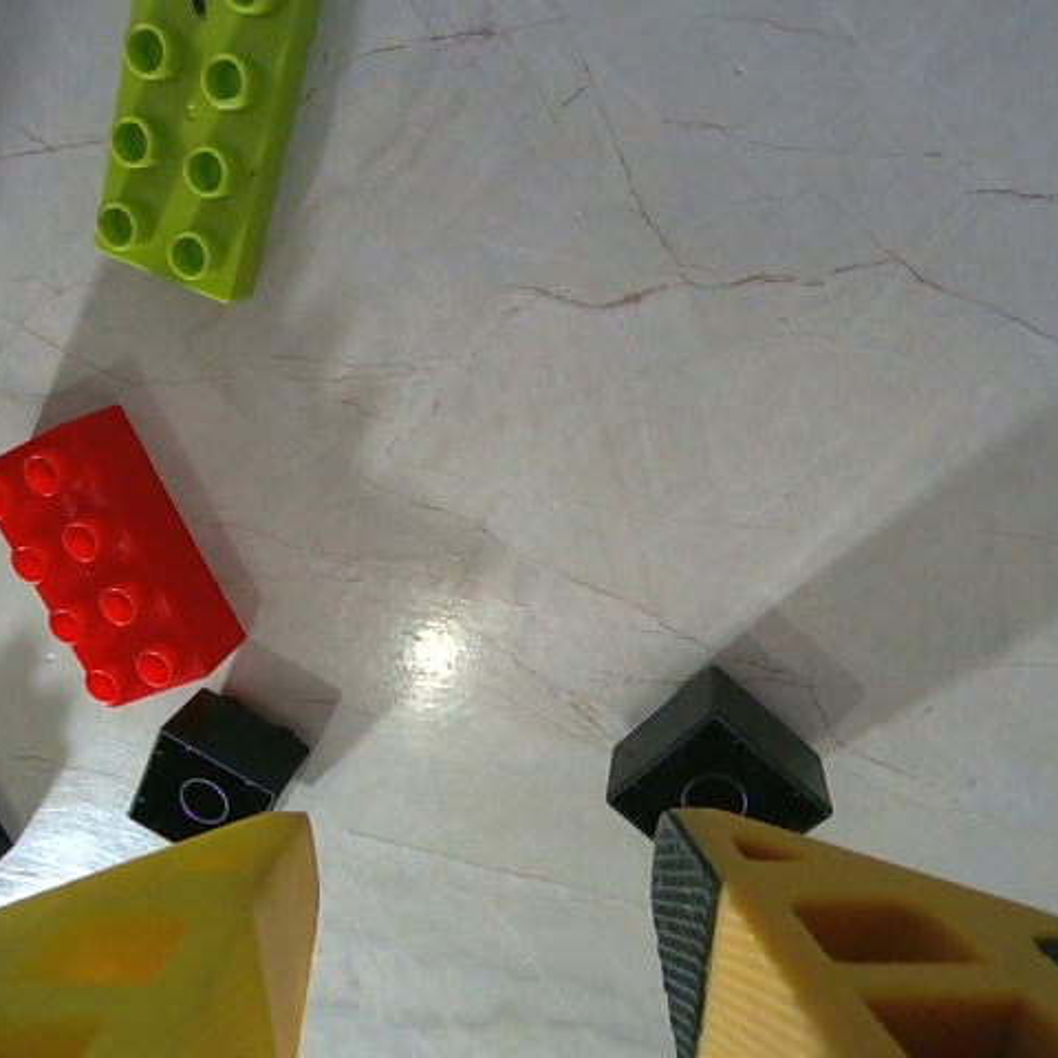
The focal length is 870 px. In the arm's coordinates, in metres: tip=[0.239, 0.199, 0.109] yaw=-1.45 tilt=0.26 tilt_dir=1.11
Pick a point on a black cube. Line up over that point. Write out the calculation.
Black cube: at (719, 761)
Going straight down, the gripper lands at: (584, 555)
Error right in the picture ≈ 0.029 m
Error up in the picture ≈ -0.034 m
Picture right, in the arm's axes = (cos(yaw), sin(yaw)) = (cos(-1.45), sin(-1.45)) = (0.121, -0.993)
Picture up, in the arm's axes = (-sin(yaw), cos(yaw)) = (0.993, 0.121)
Move = error right · picture right + error up · picture up = 0.029 · (0.121, -0.993) + (-0.034) · (0.993, 0.121) = (-0.030, -0.033) m
New position = tip + move = (0.239, 0.199) + (-0.030, -0.033) = (0.209, 0.166) m
Length of the move = √((-0.030)² + (-0.033)²) = 0.045 m
Already lined up (within 0.02 m)? 0.045 ≥ 0.02, so no
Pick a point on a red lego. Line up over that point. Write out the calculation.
Red lego: at (102, 552)
Going straight down, the gripper lands at: (584, 555)
Error right in the picture ≈ -0.102 m
Error up in the picture ≈ 0.001 m
Picture right, in the arm's axes = (cos(yaw), sin(yaw)) = (cos(-1.45), sin(-1.45)) = (0.121, -0.993)
Picture up, in the arm's axes = (-sin(yaw), cos(yaw)) = (0.993, 0.121)
Move = error right · picture right + error up · picture up = -0.102 · (0.121, -0.993) + 0.001 · (0.993, 0.121) = (-0.011, 0.101) m
New position = tip + move = (0.239, 0.199) + (-0.011, 0.101) = (0.228, 0.300) m
Length of the move = √((-0.011)² + 0.101²) = 0.102 m
Already lined up (within 0.02 m)? 0.102 ≥ 0.02, so no
